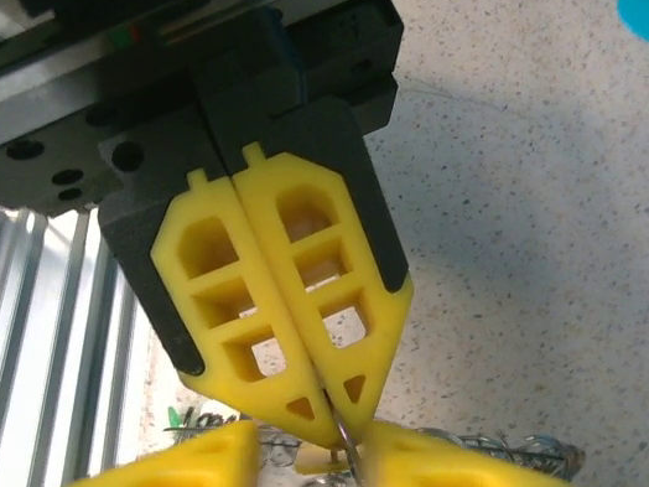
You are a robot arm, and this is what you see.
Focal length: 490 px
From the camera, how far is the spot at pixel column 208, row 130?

0.095 meters

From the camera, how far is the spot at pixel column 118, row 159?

0.097 meters

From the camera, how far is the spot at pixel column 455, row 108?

0.335 meters

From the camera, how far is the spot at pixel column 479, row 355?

0.259 meters

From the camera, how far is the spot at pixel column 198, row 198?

0.093 meters

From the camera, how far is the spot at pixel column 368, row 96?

0.134 meters

